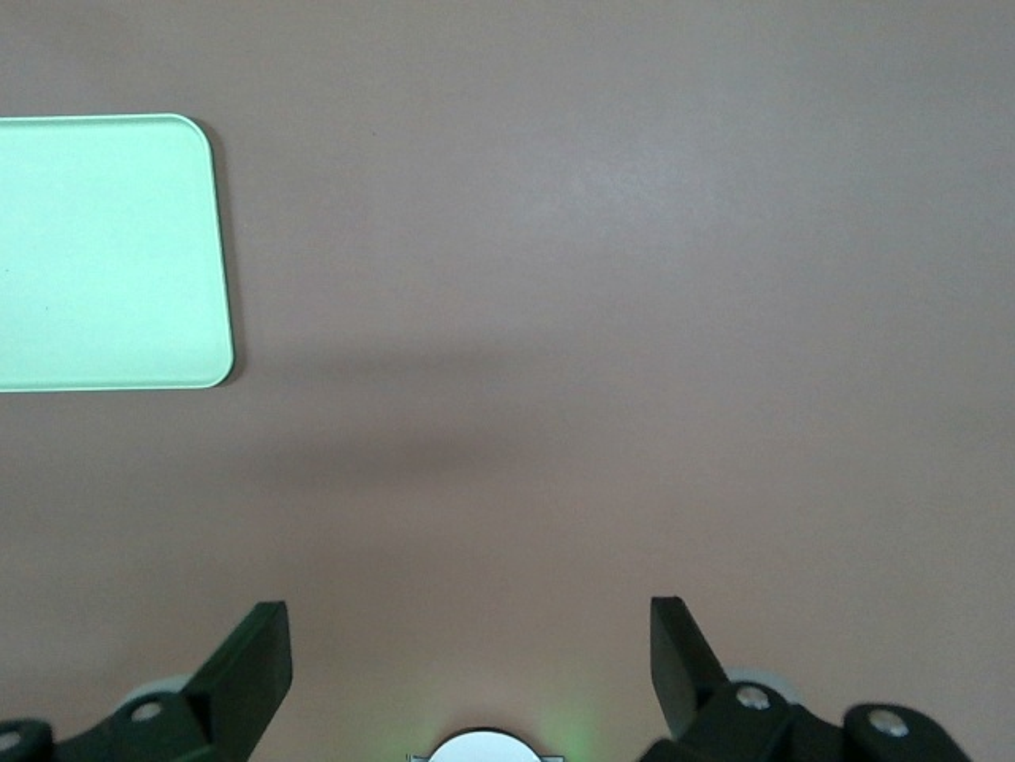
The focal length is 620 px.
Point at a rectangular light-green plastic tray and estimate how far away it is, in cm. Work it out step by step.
Position in the image: (114, 302)
Edges: (112, 117), (116, 388)
Size in pixels = √((116 - 112)² + (388 - 117)²) = 271 px
True size ≈ 27.0 cm
Distance from the camera = focal length · true size / size in pixels = 620 · 27.0 / 271 = 61.8 cm
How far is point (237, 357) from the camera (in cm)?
63.5
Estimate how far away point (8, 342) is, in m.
0.635
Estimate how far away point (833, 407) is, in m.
0.627
